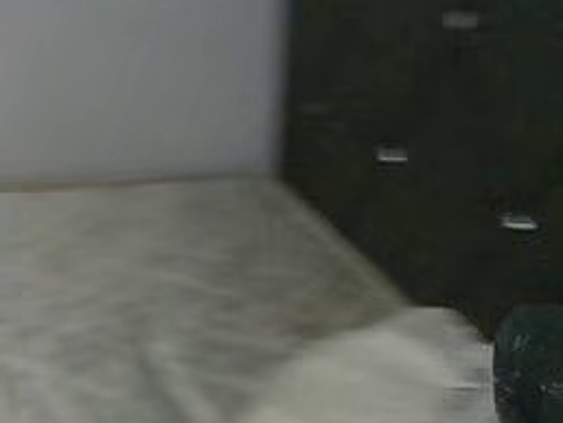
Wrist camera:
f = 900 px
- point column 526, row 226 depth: 35 inches
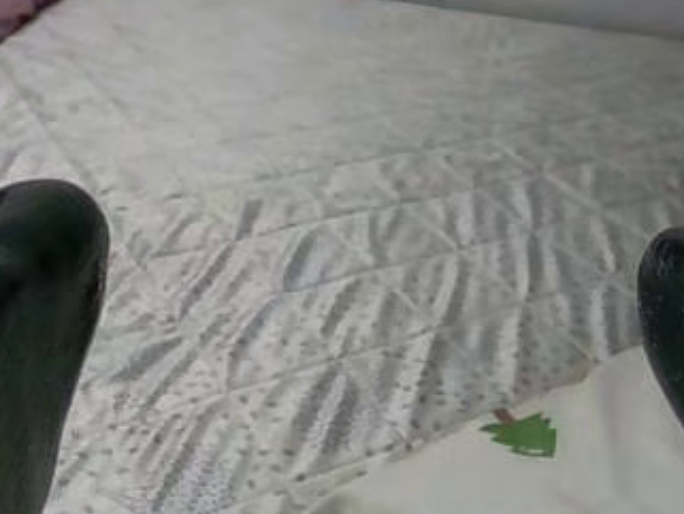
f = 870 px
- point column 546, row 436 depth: 19 inches
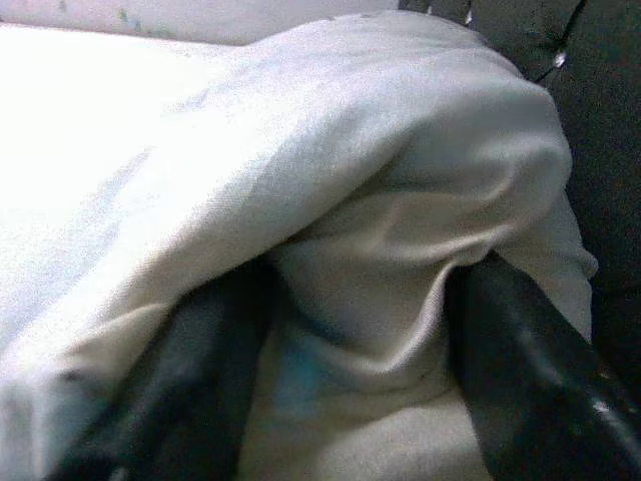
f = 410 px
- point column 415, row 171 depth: 3 inches
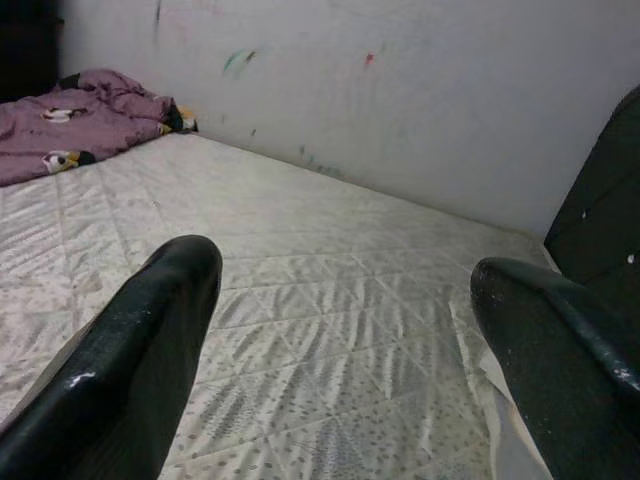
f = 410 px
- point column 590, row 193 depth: 43 inches
